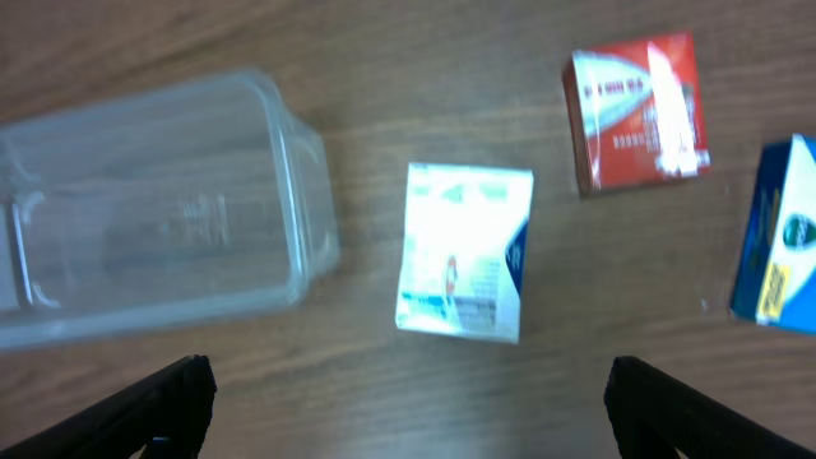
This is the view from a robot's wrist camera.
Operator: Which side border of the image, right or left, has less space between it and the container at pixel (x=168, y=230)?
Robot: left
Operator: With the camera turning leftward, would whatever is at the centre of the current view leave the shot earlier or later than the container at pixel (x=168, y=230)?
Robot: earlier
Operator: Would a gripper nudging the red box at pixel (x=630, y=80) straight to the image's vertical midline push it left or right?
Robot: left
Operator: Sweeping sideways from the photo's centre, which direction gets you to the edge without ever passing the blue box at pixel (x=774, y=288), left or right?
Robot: left
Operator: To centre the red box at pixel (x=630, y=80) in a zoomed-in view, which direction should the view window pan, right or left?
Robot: right
